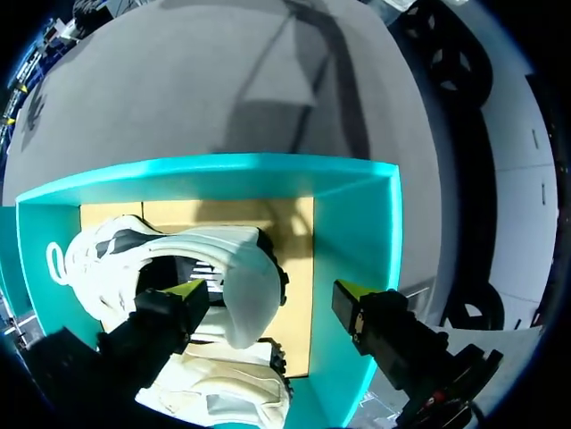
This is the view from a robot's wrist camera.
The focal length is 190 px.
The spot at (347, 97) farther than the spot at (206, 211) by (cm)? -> Roughly 3.2 cm
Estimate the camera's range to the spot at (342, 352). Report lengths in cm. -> Roughly 13.3 cm
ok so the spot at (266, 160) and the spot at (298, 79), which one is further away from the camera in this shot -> The spot at (298, 79)
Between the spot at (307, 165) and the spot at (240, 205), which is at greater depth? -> The spot at (240, 205)
